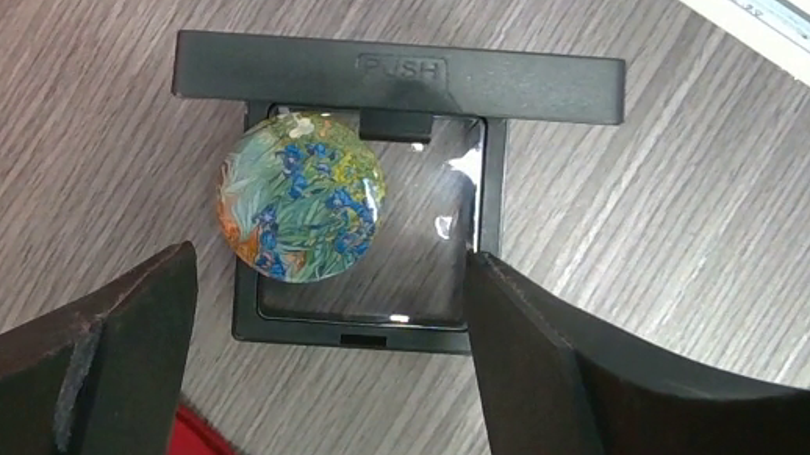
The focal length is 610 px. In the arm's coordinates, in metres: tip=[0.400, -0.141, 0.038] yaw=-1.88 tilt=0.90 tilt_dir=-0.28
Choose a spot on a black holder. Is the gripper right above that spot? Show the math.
Black holder: at (397, 86)
Where the gripper would land: (330, 266)
Offset right in the image ≈ 0.014 m
Offset up in the image ≈ 0.033 m
Image right, in the arm's axes = (cos(yaw), sin(yaw)) = (cos(-1.88), sin(-1.88)) = (-0.304, -0.953)
Image up, in the arm's axes = (-sin(yaw), cos(yaw)) = (0.953, -0.304)
Move = offset right · image right + offset up · image up = 0.014 · (-0.304, -0.953) + 0.033 · (0.953, -0.304) = (0.027, -0.023) m
Goal = tip + move = (0.400, -0.141) + (0.027, -0.023) = (0.427, -0.164) m
Distance to move = √(0.027² + (-0.023)²) = 0.035 m
Lined up (within 0.02 m)? 0.035 ≥ 0.02, so no
